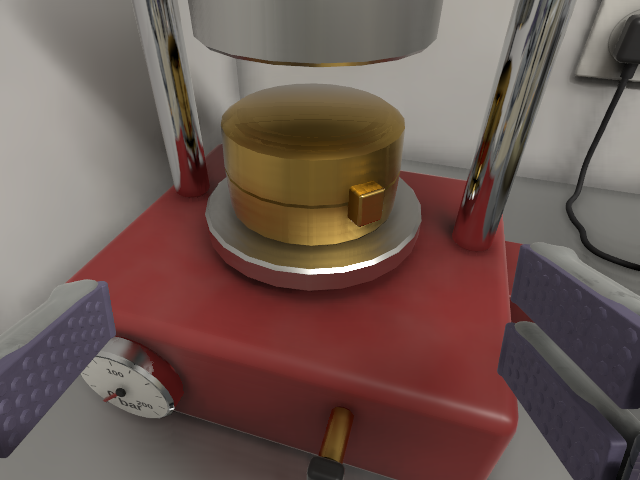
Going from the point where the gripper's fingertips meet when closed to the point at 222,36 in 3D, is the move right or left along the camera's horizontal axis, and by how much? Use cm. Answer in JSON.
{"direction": "left", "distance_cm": 3.7}

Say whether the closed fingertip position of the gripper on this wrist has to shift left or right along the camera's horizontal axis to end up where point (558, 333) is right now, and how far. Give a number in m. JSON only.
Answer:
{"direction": "right", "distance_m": 0.062}

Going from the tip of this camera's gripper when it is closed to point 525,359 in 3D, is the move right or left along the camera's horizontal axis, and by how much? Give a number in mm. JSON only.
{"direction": "right", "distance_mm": 61}

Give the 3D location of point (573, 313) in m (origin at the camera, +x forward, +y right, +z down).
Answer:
(0.097, 0.059, 0.017)

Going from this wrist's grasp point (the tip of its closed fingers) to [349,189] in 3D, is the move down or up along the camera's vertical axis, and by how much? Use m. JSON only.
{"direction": "up", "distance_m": 0.047}

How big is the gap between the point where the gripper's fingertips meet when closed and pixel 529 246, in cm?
6.6

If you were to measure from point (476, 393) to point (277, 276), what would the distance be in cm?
11.3

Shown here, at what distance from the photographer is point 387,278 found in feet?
0.831

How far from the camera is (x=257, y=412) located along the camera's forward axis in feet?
0.788

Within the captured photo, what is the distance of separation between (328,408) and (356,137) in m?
0.138

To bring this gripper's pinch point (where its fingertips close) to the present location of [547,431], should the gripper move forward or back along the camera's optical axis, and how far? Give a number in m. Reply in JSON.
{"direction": "back", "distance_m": 0.021}

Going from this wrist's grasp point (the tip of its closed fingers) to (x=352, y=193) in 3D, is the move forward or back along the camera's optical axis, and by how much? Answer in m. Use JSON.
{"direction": "forward", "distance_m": 0.082}

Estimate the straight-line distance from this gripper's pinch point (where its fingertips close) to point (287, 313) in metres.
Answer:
0.105

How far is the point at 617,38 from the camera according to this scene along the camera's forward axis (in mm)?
413

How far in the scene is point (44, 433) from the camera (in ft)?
0.876

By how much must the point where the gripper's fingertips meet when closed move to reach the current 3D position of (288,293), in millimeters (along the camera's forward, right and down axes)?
(114, -16, 10)

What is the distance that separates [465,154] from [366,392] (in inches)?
16.42

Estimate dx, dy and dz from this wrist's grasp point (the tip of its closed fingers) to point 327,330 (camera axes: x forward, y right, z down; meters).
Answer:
(0.093, 0.007, 0.027)

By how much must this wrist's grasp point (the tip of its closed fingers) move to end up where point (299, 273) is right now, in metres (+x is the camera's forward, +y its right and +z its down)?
(0.093, -0.008, -0.003)

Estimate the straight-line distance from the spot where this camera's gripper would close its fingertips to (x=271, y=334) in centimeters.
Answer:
9.7
